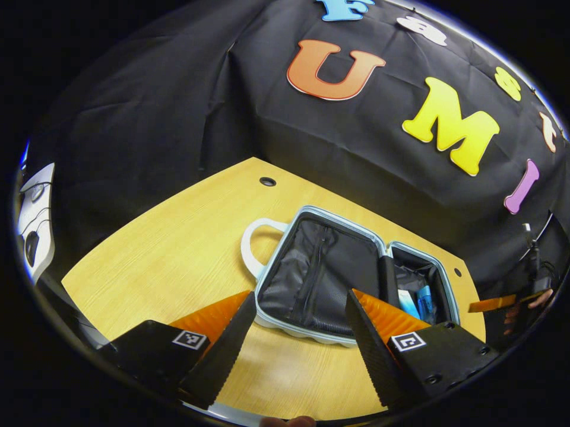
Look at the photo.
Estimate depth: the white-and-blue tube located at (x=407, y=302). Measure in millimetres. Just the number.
296
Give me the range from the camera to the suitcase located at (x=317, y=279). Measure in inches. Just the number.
10.8
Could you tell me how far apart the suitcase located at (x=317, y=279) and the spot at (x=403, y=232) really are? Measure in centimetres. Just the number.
50.4
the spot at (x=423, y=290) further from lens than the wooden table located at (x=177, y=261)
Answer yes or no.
yes
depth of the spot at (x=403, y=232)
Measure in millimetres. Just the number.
594
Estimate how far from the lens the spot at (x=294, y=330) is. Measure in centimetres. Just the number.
19.1
